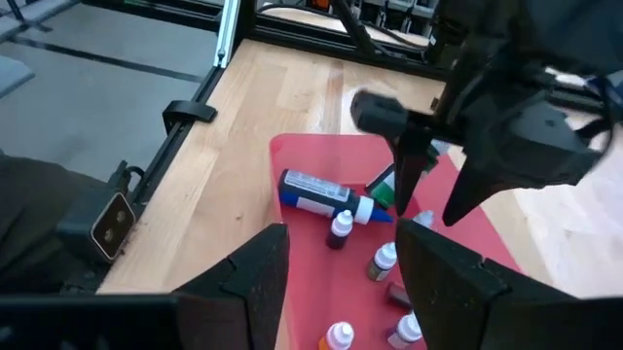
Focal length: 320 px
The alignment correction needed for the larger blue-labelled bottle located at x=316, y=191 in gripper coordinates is 0.007 m left and 0.063 m down.
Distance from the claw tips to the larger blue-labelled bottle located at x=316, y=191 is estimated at 0.192 m.
